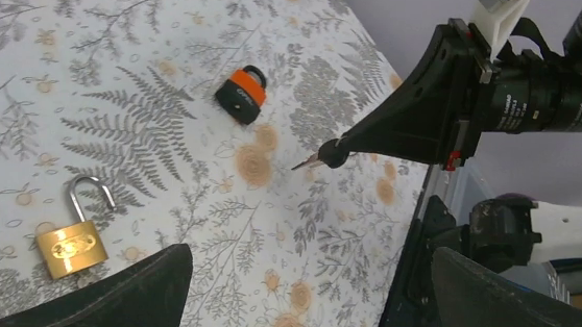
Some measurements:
From the camera's angle, does the orange-and-black padlock @ (242, 96) head right if it's pushed at the brass padlock @ (73, 248)? -> No
If the orange-and-black padlock @ (242, 96) and the brass padlock @ (73, 248) swapped places, on which side of the brass padlock @ (73, 248) would the orange-and-black padlock @ (242, 96) then be in the image, left or right? -> Left
If the items were listed from top to bottom as they appear in the image, would the orange-and-black padlock @ (242, 96) come after the brass padlock @ (73, 248)? -> No
If a depth map placed the orange-and-black padlock @ (242, 96) at the distance where the brass padlock @ (73, 248) really is, would the mapped distance for the orange-and-black padlock @ (242, 96) be too high or too low? -> Too low
